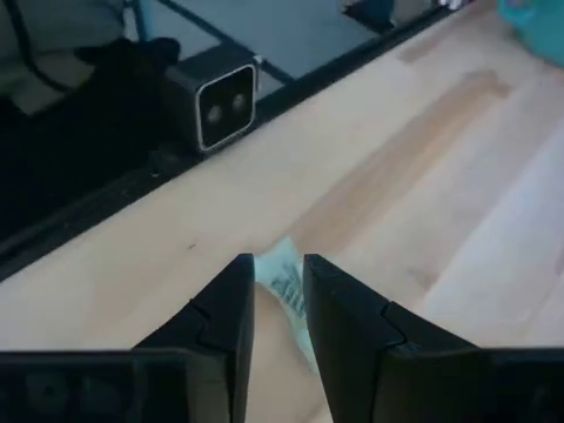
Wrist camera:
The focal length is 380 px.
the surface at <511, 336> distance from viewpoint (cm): 19.0
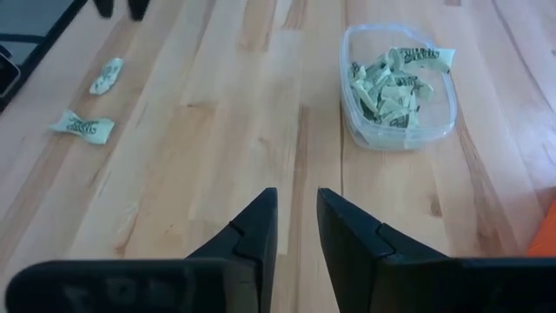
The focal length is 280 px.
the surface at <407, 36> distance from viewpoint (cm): 30.5
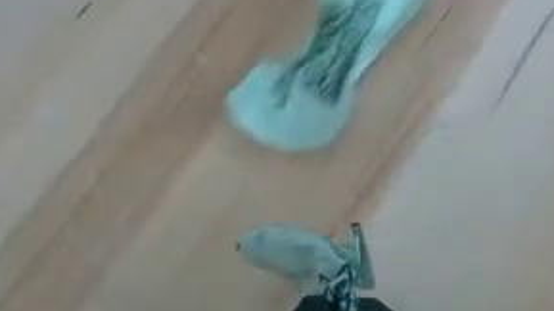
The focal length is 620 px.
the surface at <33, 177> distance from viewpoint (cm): 15.0
